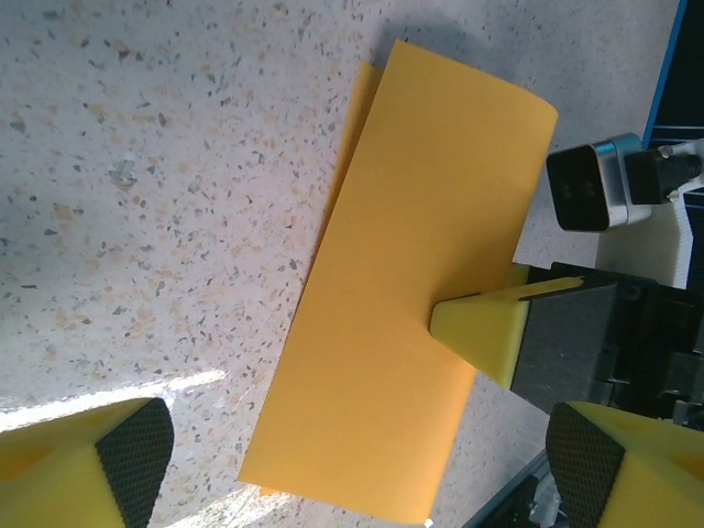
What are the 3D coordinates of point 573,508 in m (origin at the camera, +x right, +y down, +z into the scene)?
(0.043, 0.048, 0.083)

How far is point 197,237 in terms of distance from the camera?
0.469 ft

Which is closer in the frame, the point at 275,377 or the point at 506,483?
the point at 275,377

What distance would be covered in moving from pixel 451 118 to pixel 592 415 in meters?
0.132

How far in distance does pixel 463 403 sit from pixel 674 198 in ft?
0.427

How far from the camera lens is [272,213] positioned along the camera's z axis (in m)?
0.163

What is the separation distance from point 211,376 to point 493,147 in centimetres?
14.7

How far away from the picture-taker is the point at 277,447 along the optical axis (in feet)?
0.600

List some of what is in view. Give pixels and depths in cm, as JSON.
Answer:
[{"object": "paper", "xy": [396, 286], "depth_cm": 18.5}]

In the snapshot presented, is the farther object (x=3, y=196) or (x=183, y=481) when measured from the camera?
(x=183, y=481)

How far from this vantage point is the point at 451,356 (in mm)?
190

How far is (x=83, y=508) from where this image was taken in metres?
0.066

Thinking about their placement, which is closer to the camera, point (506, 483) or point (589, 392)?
point (589, 392)

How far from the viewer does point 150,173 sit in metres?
0.127

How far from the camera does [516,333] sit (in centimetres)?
16.1

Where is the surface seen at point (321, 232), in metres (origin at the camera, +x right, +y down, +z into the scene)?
(-0.013, -0.013, 0.182)

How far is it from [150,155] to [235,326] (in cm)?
6.8

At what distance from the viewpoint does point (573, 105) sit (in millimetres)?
364
